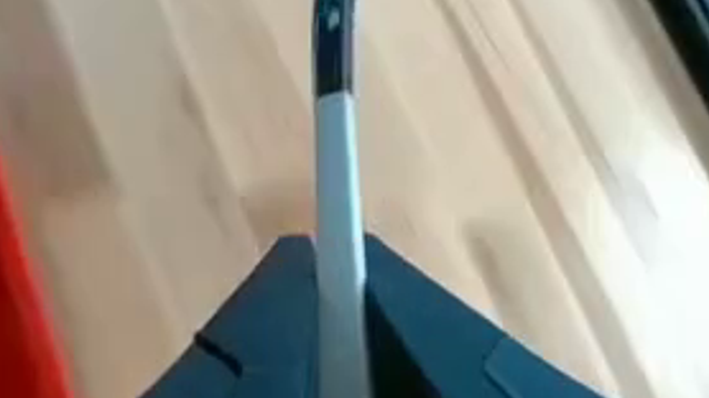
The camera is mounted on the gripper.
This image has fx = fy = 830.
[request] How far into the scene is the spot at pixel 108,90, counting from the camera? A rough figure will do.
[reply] ~31 cm
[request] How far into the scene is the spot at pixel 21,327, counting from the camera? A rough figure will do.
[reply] ~25 cm
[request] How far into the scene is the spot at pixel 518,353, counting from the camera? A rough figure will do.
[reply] ~8 cm
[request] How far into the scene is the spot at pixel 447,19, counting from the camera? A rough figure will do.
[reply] ~40 cm
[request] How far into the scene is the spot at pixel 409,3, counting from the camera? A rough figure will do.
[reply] ~39 cm
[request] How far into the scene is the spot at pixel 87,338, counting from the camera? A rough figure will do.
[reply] ~28 cm
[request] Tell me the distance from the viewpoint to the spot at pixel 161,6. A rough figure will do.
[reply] ~33 cm
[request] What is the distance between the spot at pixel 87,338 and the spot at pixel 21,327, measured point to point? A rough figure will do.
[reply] ~3 cm
